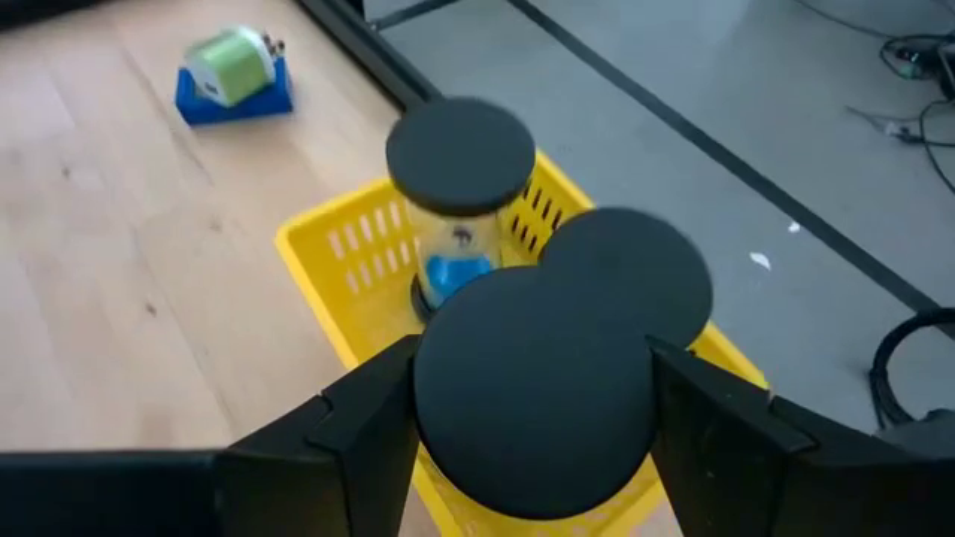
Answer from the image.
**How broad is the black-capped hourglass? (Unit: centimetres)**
4.3 centimeters

